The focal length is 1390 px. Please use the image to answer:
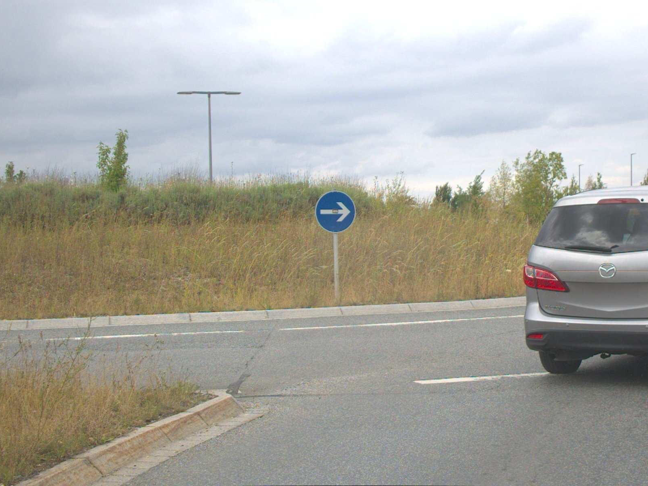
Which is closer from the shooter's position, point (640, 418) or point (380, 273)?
point (640, 418)

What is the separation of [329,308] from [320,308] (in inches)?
10.6

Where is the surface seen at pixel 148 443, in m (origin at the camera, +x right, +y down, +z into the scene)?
(-1.07, 1.22, 8.52)

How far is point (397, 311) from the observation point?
18.5m

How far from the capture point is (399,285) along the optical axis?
19.7 meters

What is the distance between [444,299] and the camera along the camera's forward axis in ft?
63.3

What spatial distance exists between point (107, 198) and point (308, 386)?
1461 cm

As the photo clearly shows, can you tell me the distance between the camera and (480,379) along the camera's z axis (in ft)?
38.7

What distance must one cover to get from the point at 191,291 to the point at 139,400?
1045 centimetres

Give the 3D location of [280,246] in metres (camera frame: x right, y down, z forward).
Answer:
(-0.70, 0.06, 22.51)

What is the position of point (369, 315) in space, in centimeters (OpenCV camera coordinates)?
(60, 95, 1831)

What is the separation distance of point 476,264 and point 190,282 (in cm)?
478

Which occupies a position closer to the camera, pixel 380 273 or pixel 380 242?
pixel 380 273

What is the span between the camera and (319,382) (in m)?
11.8

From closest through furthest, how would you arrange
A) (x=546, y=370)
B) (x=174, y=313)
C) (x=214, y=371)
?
(x=546, y=370) → (x=214, y=371) → (x=174, y=313)

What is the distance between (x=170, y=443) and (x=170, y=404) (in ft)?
2.88

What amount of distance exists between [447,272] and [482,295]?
2457 mm

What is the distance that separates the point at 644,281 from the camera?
10.5 meters

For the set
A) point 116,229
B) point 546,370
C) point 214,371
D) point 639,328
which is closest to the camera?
point 639,328

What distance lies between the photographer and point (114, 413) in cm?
904

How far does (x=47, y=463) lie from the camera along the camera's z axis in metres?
7.75

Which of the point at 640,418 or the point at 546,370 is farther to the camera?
the point at 546,370

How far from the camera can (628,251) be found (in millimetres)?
10686
